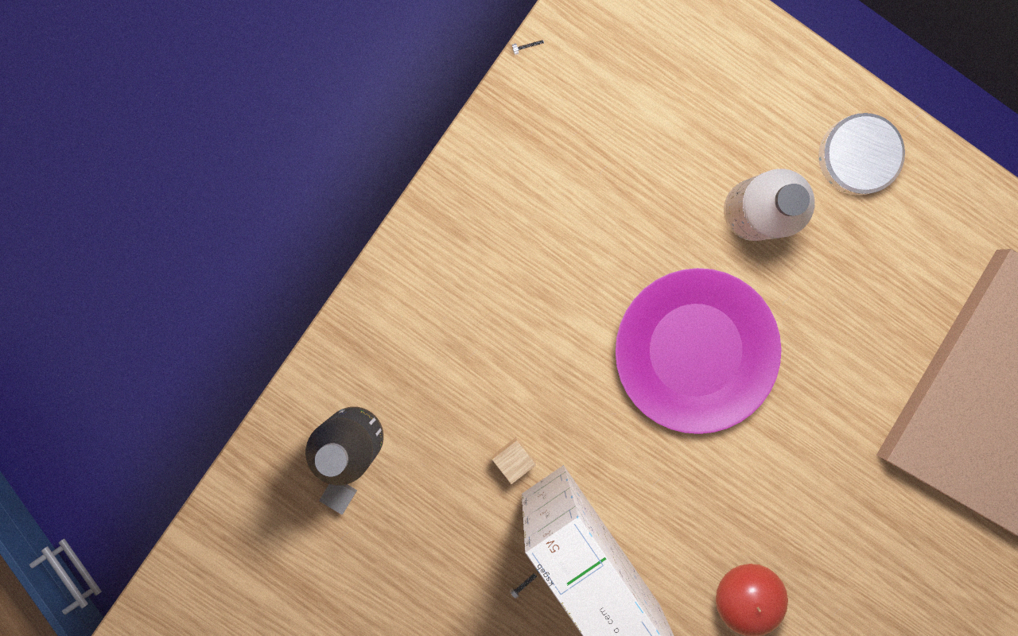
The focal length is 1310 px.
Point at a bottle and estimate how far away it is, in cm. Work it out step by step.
Position in the image: (344, 445)
Endpoints: (322, 423), (367, 467)
Size in pixels = √((367 − 322)² + (467 − 423)²) = 63 px
Physical size ≈ 6.1 cm
Depth = focal length × physical size ÷ size in pixels = 1310 × 6.1 ÷ 63 = 126.8 cm
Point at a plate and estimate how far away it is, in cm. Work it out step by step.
Position in the image: (698, 350)
Endpoints: (624, 387), (771, 314)
Size in pixels = √((771 − 624)² + (387 − 314)²) = 164 px
Physical size ≈ 17.6 cm
Depth = focal length × physical size ÷ size in pixels = 1310 × 17.6 ÷ 164 = 140.6 cm
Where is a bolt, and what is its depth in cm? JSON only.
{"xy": [522, 586], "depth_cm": 142.4}
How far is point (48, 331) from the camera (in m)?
2.100
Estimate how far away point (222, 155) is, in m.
2.091
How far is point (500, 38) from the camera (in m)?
2.085
